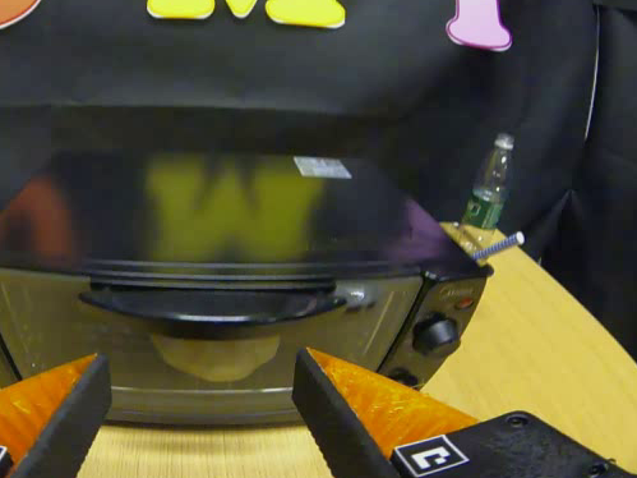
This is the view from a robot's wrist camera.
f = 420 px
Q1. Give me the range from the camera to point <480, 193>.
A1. approx. 56.0 centimetres

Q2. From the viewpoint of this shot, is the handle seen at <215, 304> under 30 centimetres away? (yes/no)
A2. yes

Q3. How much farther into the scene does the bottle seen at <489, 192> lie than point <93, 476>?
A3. approx. 33.0 centimetres

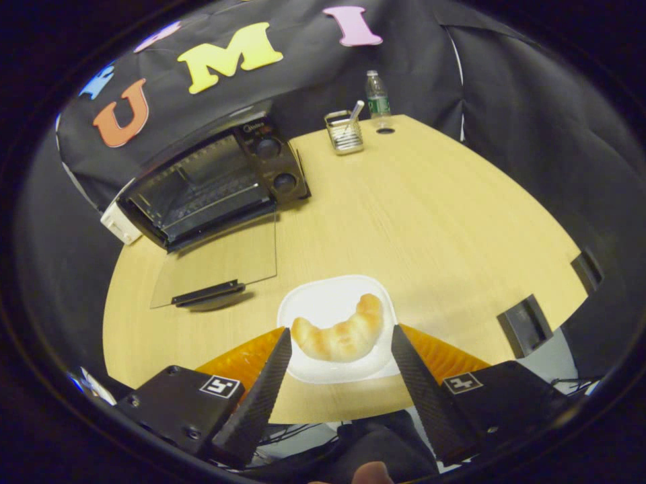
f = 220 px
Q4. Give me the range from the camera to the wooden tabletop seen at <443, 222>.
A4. approx. 27.7 centimetres

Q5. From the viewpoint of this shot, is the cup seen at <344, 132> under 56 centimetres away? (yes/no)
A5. yes

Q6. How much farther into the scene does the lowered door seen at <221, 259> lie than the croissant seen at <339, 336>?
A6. approx. 15.5 centimetres

